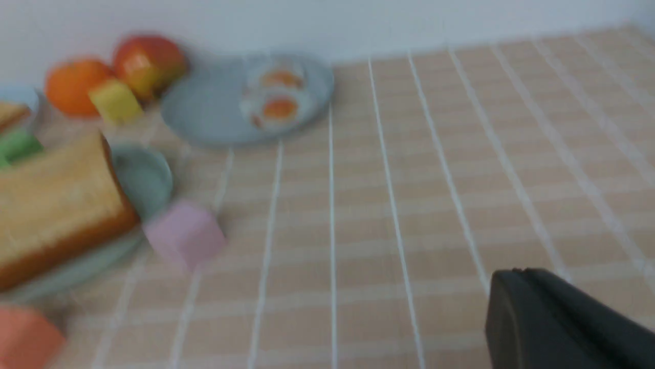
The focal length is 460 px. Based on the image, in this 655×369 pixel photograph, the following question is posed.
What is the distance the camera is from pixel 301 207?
37.9cm

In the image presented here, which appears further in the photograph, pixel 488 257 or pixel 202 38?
pixel 202 38

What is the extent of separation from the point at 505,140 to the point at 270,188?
209mm

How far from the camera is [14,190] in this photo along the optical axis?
37.2 centimetres

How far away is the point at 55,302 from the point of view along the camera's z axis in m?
0.333

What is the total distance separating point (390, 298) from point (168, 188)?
0.738 feet

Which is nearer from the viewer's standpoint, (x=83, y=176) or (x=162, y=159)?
(x=83, y=176)

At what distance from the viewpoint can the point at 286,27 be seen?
0.545 metres

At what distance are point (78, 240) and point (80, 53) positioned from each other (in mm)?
327

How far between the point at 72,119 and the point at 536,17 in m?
0.555

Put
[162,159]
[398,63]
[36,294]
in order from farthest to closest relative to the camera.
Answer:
[398,63]
[162,159]
[36,294]

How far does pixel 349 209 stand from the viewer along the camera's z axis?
368mm

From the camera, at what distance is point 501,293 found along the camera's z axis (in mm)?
99

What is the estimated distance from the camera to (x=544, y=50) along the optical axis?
0.513 m

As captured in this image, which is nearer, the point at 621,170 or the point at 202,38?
the point at 621,170

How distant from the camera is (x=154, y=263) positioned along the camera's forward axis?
351mm

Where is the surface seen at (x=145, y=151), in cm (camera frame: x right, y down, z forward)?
(-18.3, -4.0, 44.4)

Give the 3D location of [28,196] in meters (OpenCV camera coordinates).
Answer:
(-0.241, 0.002, 0.364)

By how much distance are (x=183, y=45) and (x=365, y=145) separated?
0.904 feet

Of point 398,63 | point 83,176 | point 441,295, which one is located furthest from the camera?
point 398,63

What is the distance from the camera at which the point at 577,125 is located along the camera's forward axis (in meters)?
0.405

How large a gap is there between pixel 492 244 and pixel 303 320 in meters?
0.138

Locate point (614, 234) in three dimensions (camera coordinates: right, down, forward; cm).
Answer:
(18.2, 2.7, 30.7)
